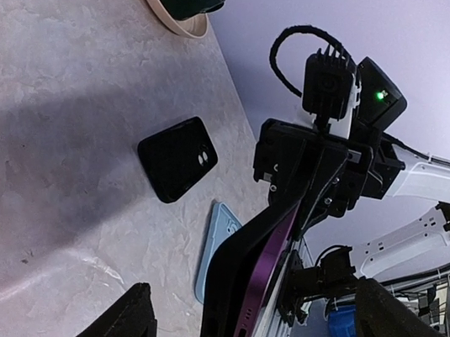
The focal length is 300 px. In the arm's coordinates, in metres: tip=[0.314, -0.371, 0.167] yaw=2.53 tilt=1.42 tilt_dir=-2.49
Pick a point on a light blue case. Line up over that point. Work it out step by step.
Light blue case: pixel (225, 223)
Going straight down, the gripper lands at: (40, 304)
Offset right in the image ≈ 0.220 m
Offset up in the image ≈ 0.186 m
Image right, in the arm's axes = (cos(yaw), sin(yaw)) = (cos(2.53), sin(2.53)) = (-0.819, 0.574)
Image up, in the arm's axes = (-sin(yaw), cos(yaw)) = (-0.574, -0.819)
Move = offset right · image right + offset up · image up = 0.220 · (-0.819, 0.574) + 0.186 · (-0.574, -0.819) = (-0.287, -0.026) m
Goal = tip + move = (0.314, -0.371) + (-0.287, -0.026) = (0.027, -0.397) m
Distance to move = √((-0.287)² + (-0.026)²) = 0.288 m
Lined up already (within 0.02 m)? 0.288 ≥ 0.02, so no
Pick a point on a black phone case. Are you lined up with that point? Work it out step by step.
Black phone case: pixel (177, 155)
Going straight down, the gripper lands at: (40, 304)
Offset right in the image ≈ 0.098 m
Offset up in the image ≈ 0.217 m
Image right, in the arm's axes = (cos(yaw), sin(yaw)) = (cos(2.53), sin(2.53)) = (-0.819, 0.574)
Image up, in the arm's axes = (-sin(yaw), cos(yaw)) = (-0.574, -0.819)
Move = offset right · image right + offset up · image up = 0.098 · (-0.819, 0.574) + 0.217 · (-0.574, -0.819) = (-0.205, -0.121) m
Goal = tip + move = (0.314, -0.371) + (-0.205, -0.121) = (0.109, -0.492) m
Distance to move = √((-0.205)² + (-0.121)²) = 0.238 m
Lined up (within 0.02 m)? 0.238 ≥ 0.02, so no
